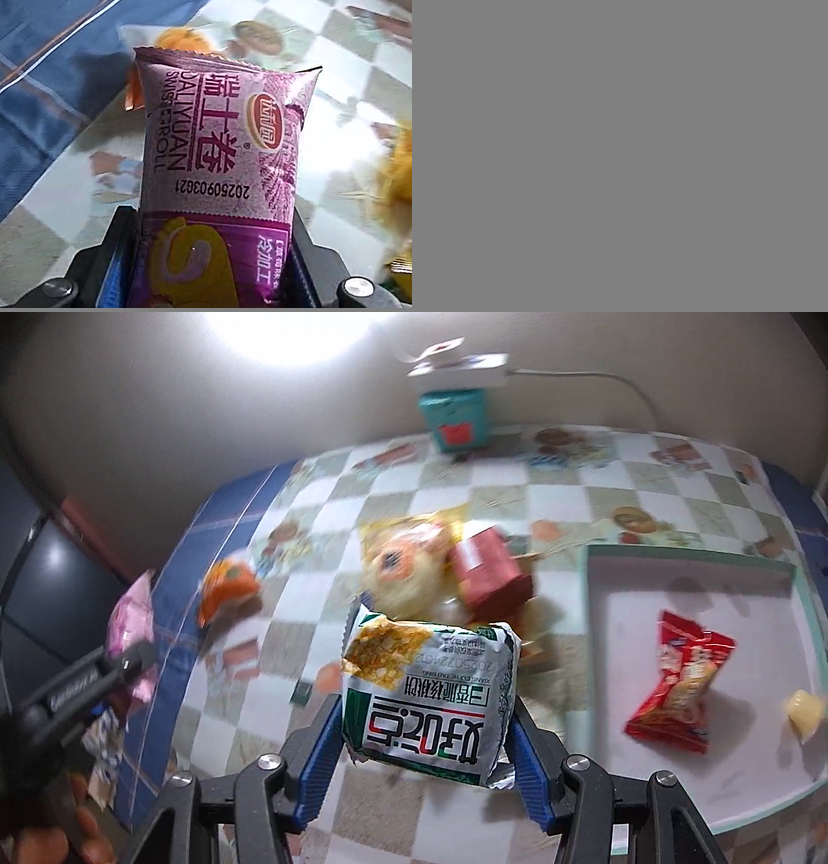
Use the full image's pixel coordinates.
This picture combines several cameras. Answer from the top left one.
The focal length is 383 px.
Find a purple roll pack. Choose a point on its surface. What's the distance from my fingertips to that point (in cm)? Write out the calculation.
Where the fingertips would meet: pixel (202, 218), depth ≈ 13.1 cm
Purple roll pack: pixel (220, 189), depth ≈ 9.1 cm
Ahead = object depth − fingertip depth = 9.1 − 13.1 = -4.0 cm
Right of the fingertips ≈ 0.5 cm
Down from the fingertips ≈ -1.8 cm
Total distance = √(ahead² + right² + down²) = √((-4.0)² + 0.5² + (-1.8)²) = 4.4 cm
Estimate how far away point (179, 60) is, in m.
0.12
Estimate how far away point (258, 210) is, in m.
0.09
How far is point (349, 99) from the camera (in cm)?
34.4
